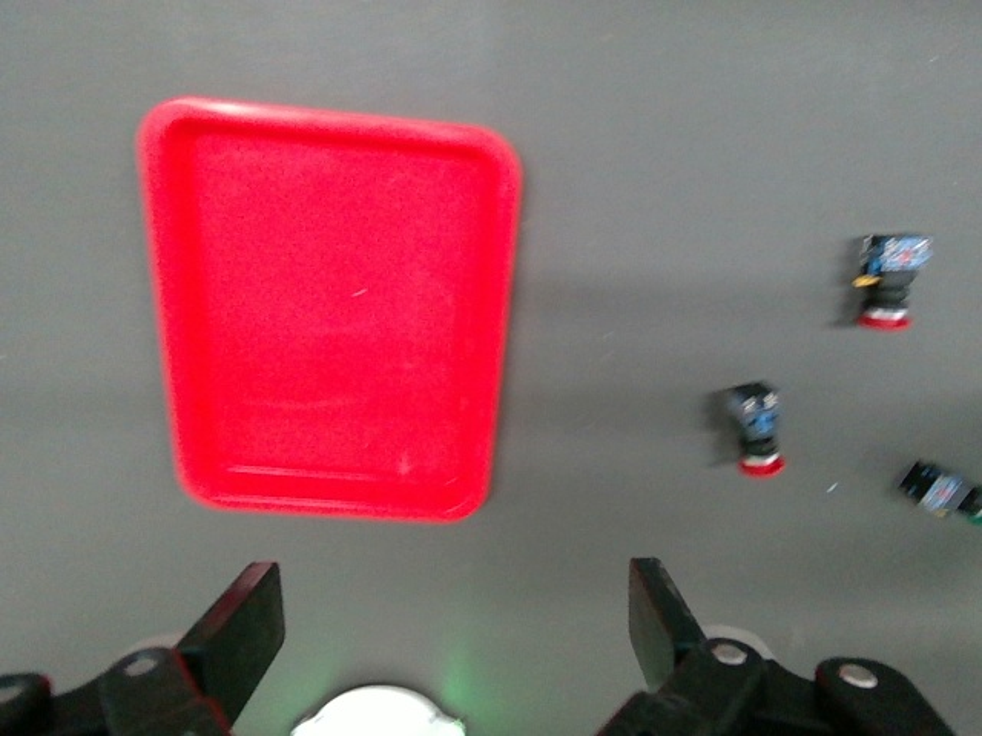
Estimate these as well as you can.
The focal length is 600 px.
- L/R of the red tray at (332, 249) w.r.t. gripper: Left
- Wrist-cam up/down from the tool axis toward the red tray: Up
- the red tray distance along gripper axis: 318 mm
